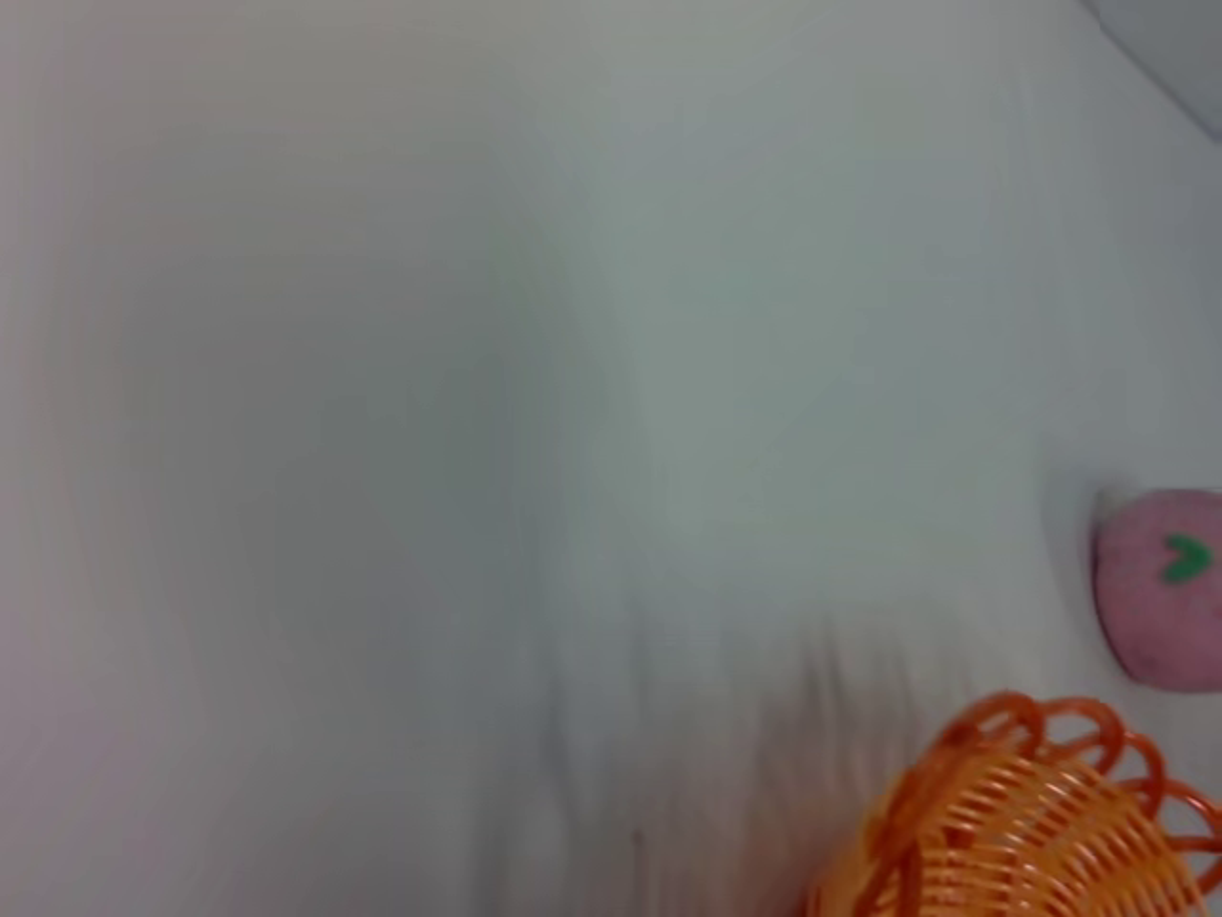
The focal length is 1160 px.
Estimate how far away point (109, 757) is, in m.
0.14
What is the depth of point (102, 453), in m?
0.14
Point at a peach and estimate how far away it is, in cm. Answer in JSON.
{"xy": [1167, 608], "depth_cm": 32.7}
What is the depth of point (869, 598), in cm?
26.1
